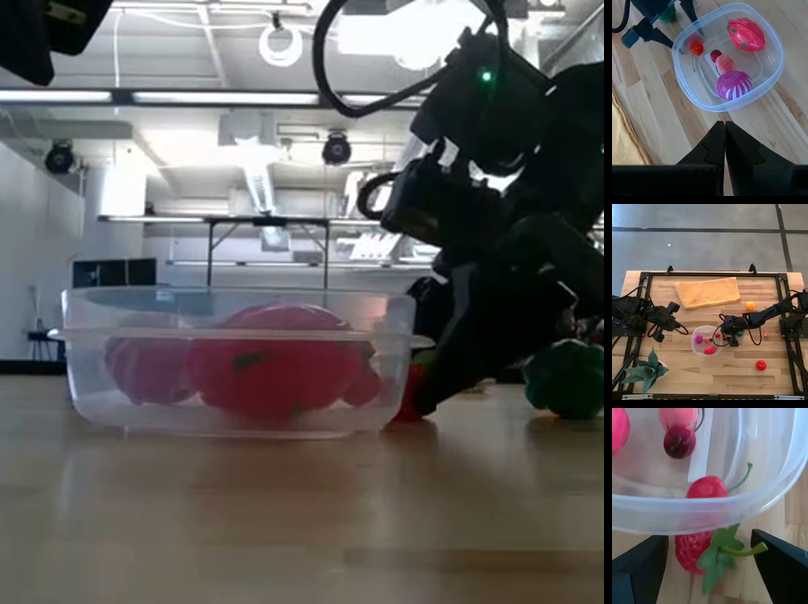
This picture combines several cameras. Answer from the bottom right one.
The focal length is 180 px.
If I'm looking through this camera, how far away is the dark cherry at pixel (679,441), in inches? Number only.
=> 4.7
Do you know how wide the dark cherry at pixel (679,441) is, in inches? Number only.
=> 0.9
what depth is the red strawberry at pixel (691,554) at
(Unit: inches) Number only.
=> 3.5
